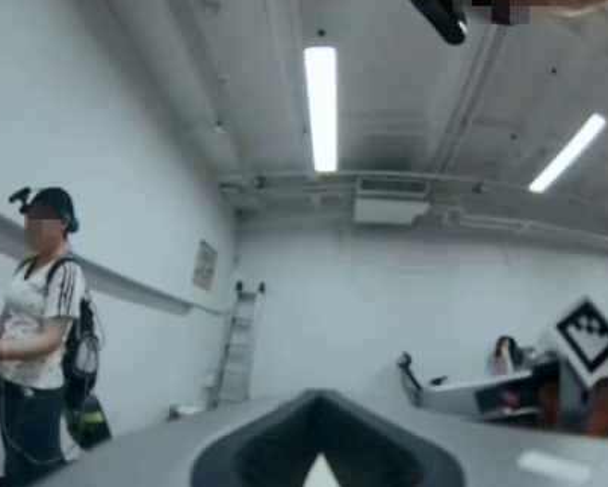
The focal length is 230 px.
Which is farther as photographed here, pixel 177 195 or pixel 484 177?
pixel 484 177

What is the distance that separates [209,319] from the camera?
2642mm

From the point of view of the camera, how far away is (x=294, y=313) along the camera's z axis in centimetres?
284.2

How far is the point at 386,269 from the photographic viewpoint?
9.810 feet

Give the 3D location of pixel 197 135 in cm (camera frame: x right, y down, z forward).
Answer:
(-110.6, -115.0, 222.4)

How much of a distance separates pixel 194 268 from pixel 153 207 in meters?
0.81

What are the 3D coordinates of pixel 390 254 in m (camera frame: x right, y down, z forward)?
(1.223, 0.141, 3.080)

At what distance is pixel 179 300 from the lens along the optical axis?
7.055 feet

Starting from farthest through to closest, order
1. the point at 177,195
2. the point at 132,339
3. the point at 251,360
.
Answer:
the point at 251,360 → the point at 177,195 → the point at 132,339

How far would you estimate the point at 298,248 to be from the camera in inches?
127.66

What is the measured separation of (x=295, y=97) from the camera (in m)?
2.05

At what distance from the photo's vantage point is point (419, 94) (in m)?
1.98

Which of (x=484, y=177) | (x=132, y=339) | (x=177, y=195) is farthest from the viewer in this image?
(x=484, y=177)

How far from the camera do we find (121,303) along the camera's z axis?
1476mm

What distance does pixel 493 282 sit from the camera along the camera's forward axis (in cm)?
274.6

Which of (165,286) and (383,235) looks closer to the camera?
(165,286)

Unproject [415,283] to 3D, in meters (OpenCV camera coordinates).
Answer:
(1.517, 0.521, 2.869)

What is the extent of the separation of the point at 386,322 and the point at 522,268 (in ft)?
8.42

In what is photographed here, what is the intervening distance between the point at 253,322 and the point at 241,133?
2257mm

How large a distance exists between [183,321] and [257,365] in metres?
1.08

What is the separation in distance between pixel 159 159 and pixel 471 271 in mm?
4009

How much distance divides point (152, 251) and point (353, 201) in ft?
8.94
